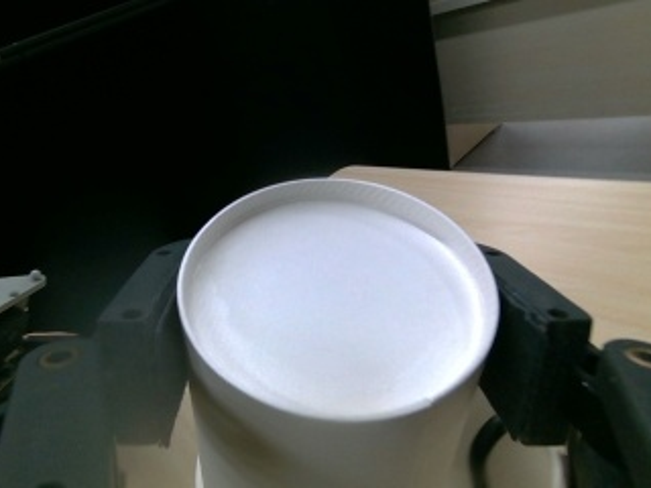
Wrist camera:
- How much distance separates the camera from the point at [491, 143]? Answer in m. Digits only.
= 2.152
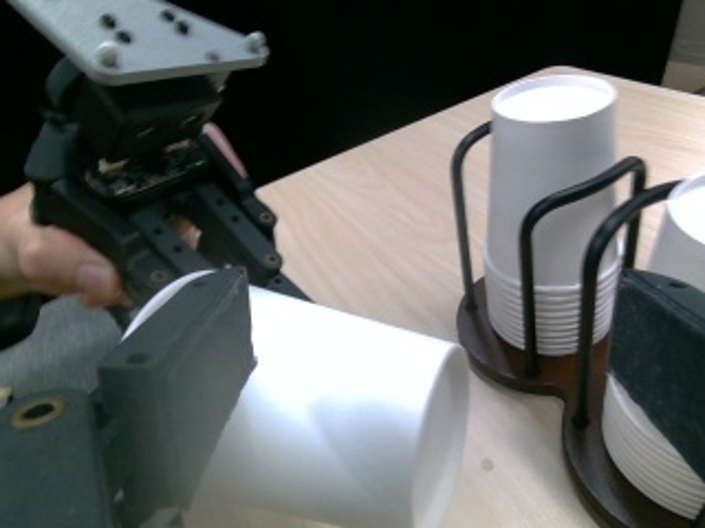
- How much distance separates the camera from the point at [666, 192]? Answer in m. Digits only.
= 0.176
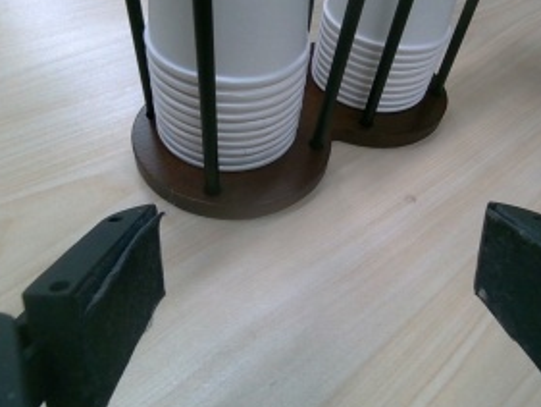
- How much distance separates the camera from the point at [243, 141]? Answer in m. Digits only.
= 0.193
